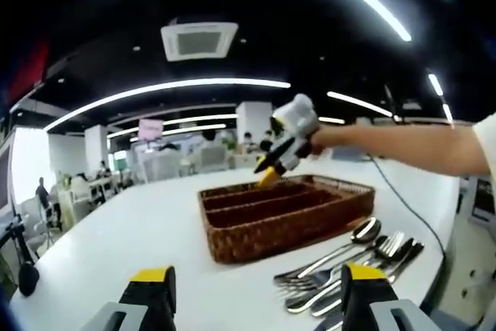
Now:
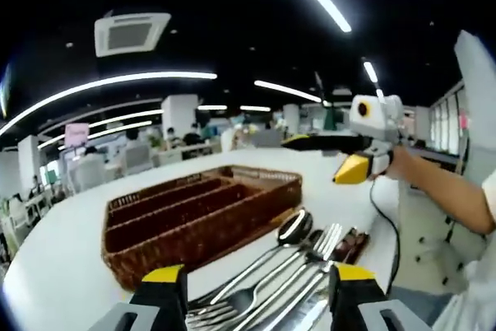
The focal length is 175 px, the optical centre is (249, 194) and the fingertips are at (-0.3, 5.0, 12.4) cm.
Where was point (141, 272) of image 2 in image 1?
[240, 248]
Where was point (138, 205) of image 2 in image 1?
[232, 197]
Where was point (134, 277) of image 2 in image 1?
[231, 251]
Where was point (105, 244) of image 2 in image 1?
[208, 222]
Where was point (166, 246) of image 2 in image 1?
[266, 229]
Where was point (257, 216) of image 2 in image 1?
[336, 219]
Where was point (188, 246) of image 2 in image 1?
[283, 233]
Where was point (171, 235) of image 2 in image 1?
[274, 222]
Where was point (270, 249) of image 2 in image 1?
[345, 245]
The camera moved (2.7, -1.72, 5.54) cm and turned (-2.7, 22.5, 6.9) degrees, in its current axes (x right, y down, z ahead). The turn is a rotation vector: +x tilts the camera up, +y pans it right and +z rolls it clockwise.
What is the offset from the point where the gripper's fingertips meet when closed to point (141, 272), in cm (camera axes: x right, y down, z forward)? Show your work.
In image 1: (240, 248)
Lens distortion: too large to triangulate
Depth by eye ≈ 14.6 cm
Right of the camera ≈ -11.5 cm
Down from the camera ≈ 8.4 cm
From the fingertips = (right, down, depth) − fingertips = (-11.5, 8.4, 14.6) − (-0.3, 5.0, 12.4) = (-11.2, 3.4, 2.2) cm
Between the fingers? no
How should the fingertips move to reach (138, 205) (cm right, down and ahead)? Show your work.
In image 1: (232, 197)
Lens distortion: too large to triangulate
Depth by eye ≈ 28.1 cm
Right of the camera ≈ -21.0 cm
Down from the camera ≈ 2.1 cm
From the fingertips = (right, down, depth) − fingertips = (-21.0, 2.1, 28.1) − (-0.3, 5.0, 12.4) = (-20.7, -2.9, 15.7) cm
Between the fingers? no
